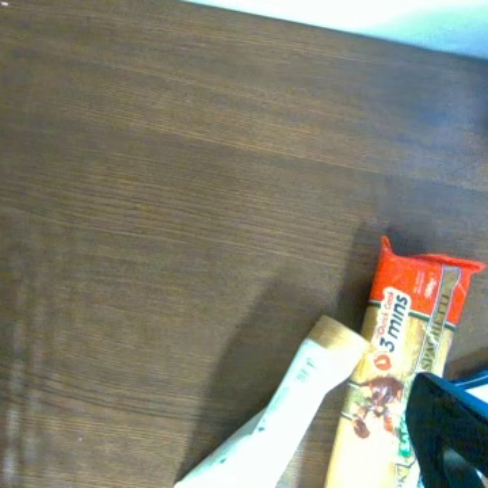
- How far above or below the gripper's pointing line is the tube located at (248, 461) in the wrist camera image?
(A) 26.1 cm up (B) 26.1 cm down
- (B)
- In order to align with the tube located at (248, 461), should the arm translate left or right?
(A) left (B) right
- (B)
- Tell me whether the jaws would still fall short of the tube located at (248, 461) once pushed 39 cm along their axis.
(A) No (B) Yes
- (A)
